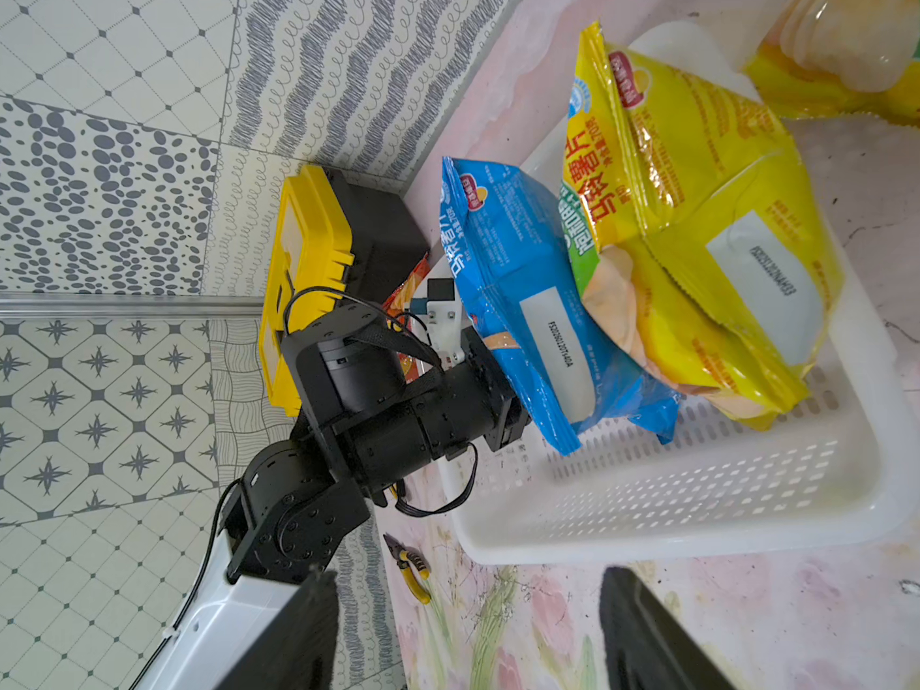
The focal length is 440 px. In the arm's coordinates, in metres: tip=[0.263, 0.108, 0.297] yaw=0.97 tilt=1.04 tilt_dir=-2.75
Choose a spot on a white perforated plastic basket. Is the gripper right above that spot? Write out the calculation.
White perforated plastic basket: at (820, 481)
Going straight down, the gripper lands at: (834, 457)
Offset right in the picture ≈ -0.002 m
Offset up in the picture ≈ -0.010 m
Picture right, in the arm's axes = (cos(yaw), sin(yaw)) = (cos(0.97), sin(0.97)) = (0.565, 0.825)
Picture up, in the arm's axes = (-sin(yaw), cos(yaw)) = (-0.825, 0.565)
Move = offset right × picture right + offset up × picture up = -0.002 × (0.565, 0.825) + (-0.010) × (-0.825, 0.565) = (0.007, -0.007) m
Goal = tip + move = (0.263, 0.108) + (0.007, -0.007) = (0.270, 0.101) m
Distance to move = √(0.007² + (-0.007)²) = 0.010 m
Lined up (within 0.02 m)? 0.010 < 0.02, so yes
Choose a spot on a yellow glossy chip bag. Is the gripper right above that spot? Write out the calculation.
Yellow glossy chip bag: at (699, 242)
Going straight down, the gripper lands at: (834, 457)
Offset right in the picture ≈ -0.015 m
Offset up in the picture ≈ 0.093 m
Picture right, in the arm's axes = (cos(yaw), sin(yaw)) = (cos(0.97), sin(0.97)) = (0.565, 0.825)
Picture up, in the arm's axes = (-sin(yaw), cos(yaw)) = (-0.825, 0.565)
Move = offset right × picture right + offset up × picture up = -0.015 × (0.565, 0.825) + 0.093 × (-0.825, 0.565) = (-0.085, 0.040) m
Goal = tip + move = (0.263, 0.108) + (-0.085, 0.040) = (0.178, 0.148) m
Distance to move = √((-0.085)² + 0.040²) = 0.094 m
Lined up (within 0.02 m)? 0.094 ≥ 0.02, so no
